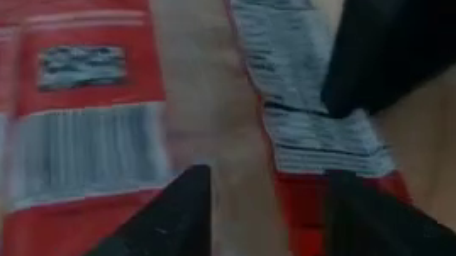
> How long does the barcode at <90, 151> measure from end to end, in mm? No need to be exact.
41
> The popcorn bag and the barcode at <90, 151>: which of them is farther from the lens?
popcorn bag
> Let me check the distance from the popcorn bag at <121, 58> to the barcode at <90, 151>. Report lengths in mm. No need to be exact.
37
